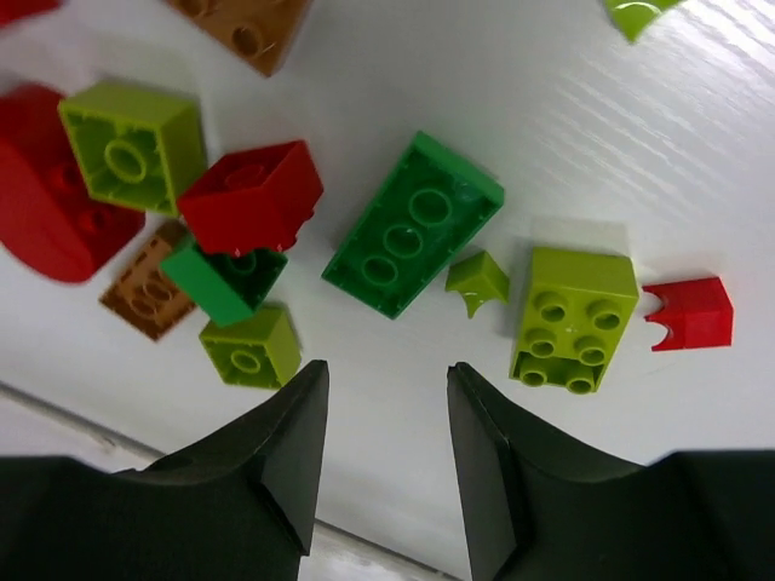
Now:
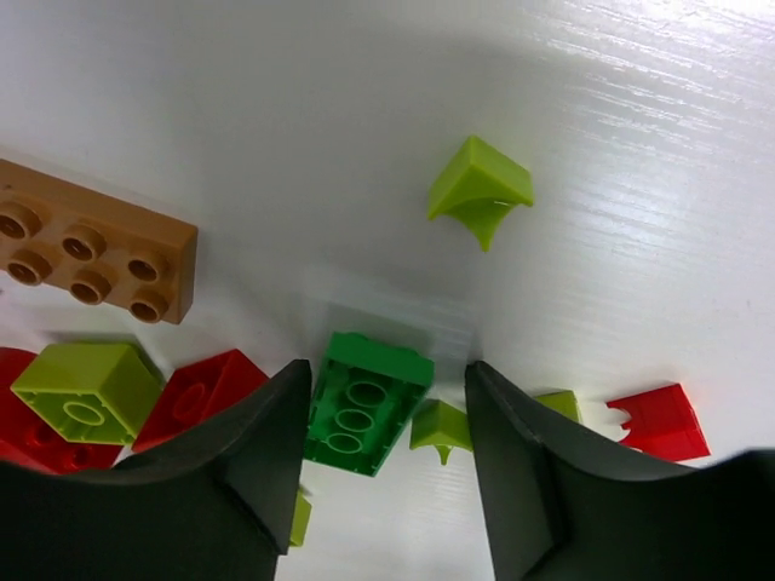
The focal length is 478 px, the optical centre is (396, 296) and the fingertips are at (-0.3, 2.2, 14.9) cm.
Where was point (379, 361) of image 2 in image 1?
[457, 169]
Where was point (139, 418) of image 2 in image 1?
[182, 183]
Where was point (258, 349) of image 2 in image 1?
[326, 144]
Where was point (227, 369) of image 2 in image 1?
[287, 158]
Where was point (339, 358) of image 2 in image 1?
[425, 150]
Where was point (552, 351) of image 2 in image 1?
[625, 208]
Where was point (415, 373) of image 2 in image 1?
[489, 190]
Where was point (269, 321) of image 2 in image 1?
[352, 109]
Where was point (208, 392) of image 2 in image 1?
[265, 174]
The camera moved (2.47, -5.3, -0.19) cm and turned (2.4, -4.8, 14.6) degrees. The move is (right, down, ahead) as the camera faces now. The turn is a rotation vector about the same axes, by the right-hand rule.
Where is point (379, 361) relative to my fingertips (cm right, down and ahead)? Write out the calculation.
Same point in image 1: (457, 169)
Lens distortion: small
Corrected for the turn = (457, 169) rotated by (-2.4, 4.8, -14.6) degrees = (465, 172)
Parallax in y = 172 - 361 = -189 px
Pixels from centre = 172 - 296 = -124 px
Depth = (focal length * move down - pixels from centre * move ahead) / parallax = (478 * (-5.3) - (-124) * (-0.19)) / (-189) = (-2533.4 - 23.56) / (-189) = -2556.96 / (-189) = 13.5 cm
Right of the camera = (x - centre x) * depth / focal length = (379 - 396) * 13.5 / 478 = -0.5 cm
Down from the camera = (y - centre y) * depth / focal length = (361 - 296) * 13.5 / 478 = 1.8 cm
Offset = (right, down, depth) - fingertips = (-0.5, 1.8, 13.5) - (-0.3, 2.2, 14.9) = (-0.2, -0.4, -1.4) cm
Between the fingers? maybe
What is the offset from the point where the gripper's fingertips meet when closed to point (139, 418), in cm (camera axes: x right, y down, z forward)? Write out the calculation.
Same point in image 1: (182, 183)
Lens distortion: small
Corrected for the turn = (182, 183) rotated by (-2.4, 4.8, -14.6) degrees = (211, 257)
Parallax in y = 257 - 418 = -161 px
Pixels from centre = 257 - 296 = -39 px
Depth = (focal length * move down - pixels from centre * move ahead) / parallax = (478 * (-5.3) - (-39) * (-0.19)) / (-161) = (-2533.4 - 7.41) / (-161) = -2540.81 / (-161) = 15.8 cm
Right of the camera = (x - centre x) * depth / focal length = (139 - 396) * 15.8 / 478 = -8.5 cm
Down from the camera = (y - centre y) * depth / focal length = (418 - 296) * 15.8 / 478 = 4.0 cm
Offset = (right, down, depth) - fingertips = (-8.5, 4.0, 15.8) - (-0.3, 2.2, 14.9) = (-8.2, 1.8, 0.9) cm
Between the fingers? no
